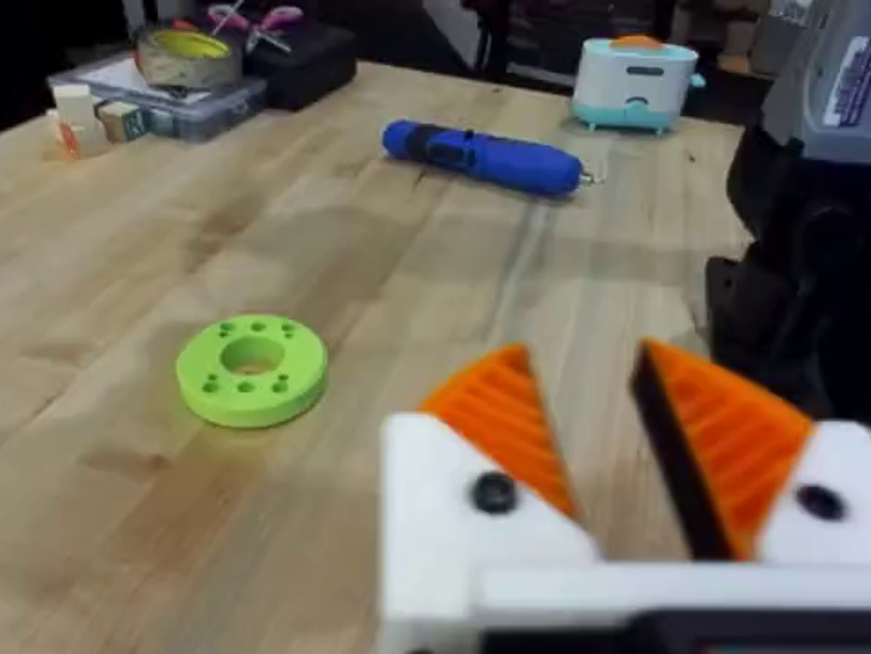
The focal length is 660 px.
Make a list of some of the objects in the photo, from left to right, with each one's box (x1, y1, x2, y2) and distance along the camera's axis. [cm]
1. clear plastic box: [49, 53, 267, 142], 66.8 cm
2. wooden toy block: [53, 84, 98, 127], 61.4 cm
3. wooden toy block: [60, 122, 111, 160], 63.2 cm
4. wooden toy block: [96, 102, 149, 144], 66.3 cm
5. tape roll: [136, 27, 243, 91], 68.1 cm
6. green plastic ring: [176, 314, 327, 429], 41.0 cm
7. black case: [245, 22, 357, 111], 80.1 cm
8. white toy toaster: [572, 36, 704, 134], 76.5 cm

